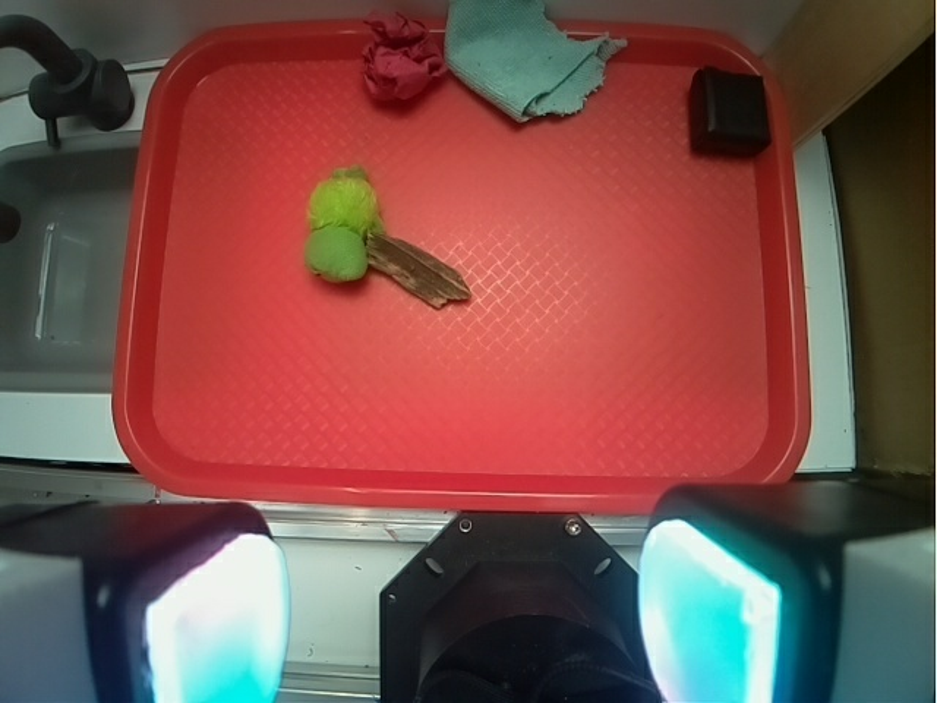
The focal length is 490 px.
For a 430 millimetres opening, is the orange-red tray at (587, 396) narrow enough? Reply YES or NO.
YES.
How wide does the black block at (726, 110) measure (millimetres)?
47 millimetres.
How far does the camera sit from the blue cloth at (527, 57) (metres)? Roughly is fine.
0.30 metres.
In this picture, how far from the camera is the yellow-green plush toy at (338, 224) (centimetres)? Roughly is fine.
27 centimetres.
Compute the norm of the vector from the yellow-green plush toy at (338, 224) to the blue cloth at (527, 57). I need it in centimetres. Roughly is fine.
16 centimetres.
